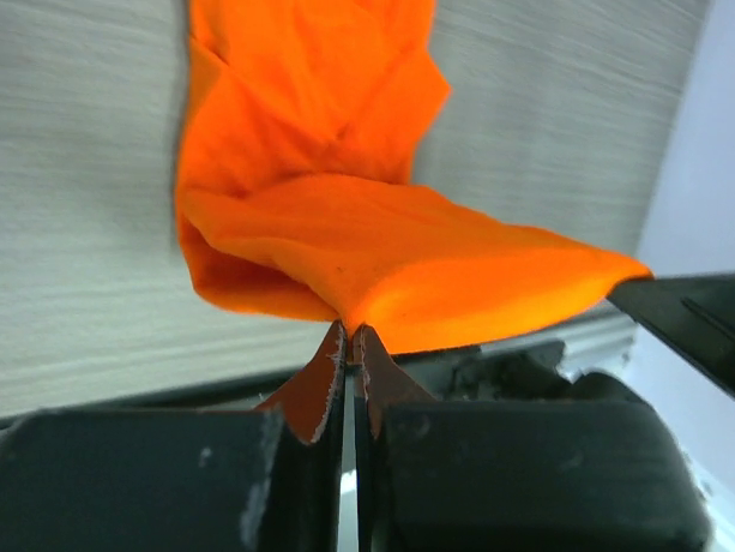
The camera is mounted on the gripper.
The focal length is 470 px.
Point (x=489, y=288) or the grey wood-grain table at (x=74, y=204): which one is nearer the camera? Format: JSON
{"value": "point (x=489, y=288)"}
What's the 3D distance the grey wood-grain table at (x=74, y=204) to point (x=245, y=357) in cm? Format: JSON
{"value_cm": 15.6}
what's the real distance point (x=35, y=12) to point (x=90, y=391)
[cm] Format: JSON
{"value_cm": 21.6}
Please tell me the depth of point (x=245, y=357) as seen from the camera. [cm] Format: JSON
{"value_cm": 35.6}
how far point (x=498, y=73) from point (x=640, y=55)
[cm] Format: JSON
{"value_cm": 24.0}
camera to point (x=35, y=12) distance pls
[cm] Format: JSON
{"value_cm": 23.1}
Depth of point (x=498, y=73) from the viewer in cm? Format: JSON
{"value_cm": 42.0}
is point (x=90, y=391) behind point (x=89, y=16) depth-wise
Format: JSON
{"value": true}
